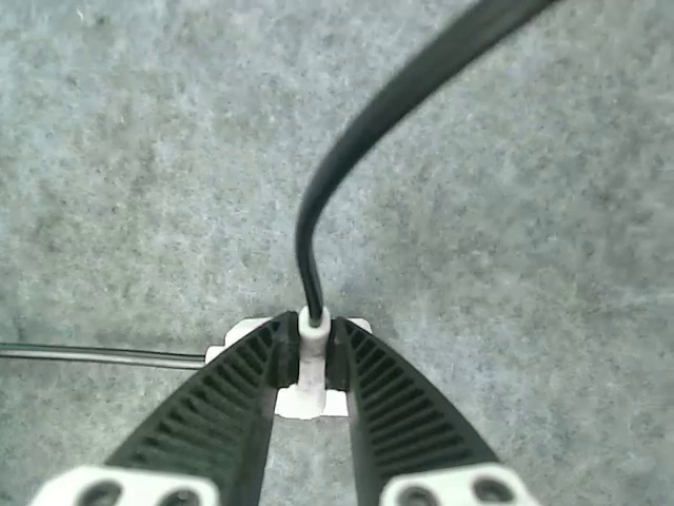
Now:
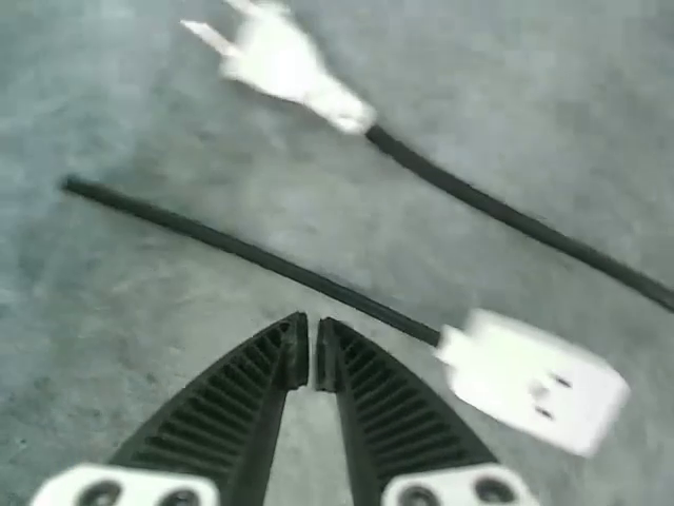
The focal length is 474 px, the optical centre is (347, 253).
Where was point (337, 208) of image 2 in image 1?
[94, 281]
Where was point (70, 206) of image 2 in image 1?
out of view
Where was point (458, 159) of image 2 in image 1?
[173, 200]
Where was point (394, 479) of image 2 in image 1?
on the gripper
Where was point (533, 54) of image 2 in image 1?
[189, 96]
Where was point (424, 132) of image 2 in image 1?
[135, 190]
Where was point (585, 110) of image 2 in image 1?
[254, 120]
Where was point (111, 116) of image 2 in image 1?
out of view
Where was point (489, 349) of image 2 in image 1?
hidden
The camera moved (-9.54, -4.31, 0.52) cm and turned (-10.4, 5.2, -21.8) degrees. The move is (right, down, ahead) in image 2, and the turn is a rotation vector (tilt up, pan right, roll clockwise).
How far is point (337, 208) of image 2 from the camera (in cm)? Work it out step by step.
Match in image 1: (94, 281)
Lens distortion: small
Corrected for the turn = (94, 281) rotated by (10.4, -5.2, 21.8) degrees = (55, 83)
Disparity in x = 55 - 337 = -282 px
Pixels from centre = 55 - 347 = -292 px
Depth = (focal length × move right - pixels from centre × move ahead) / disparity = (474 × (-9.54) - (-292) × 0.52) / (-282) = (-4521.96 - (-151.84)) / (-282) = -4370.12 / (-282) = 15.5 cm
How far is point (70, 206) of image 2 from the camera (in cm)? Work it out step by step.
Match in image 1: out of view, so can't triangulate
Estimated depth ≈ 15.5 cm
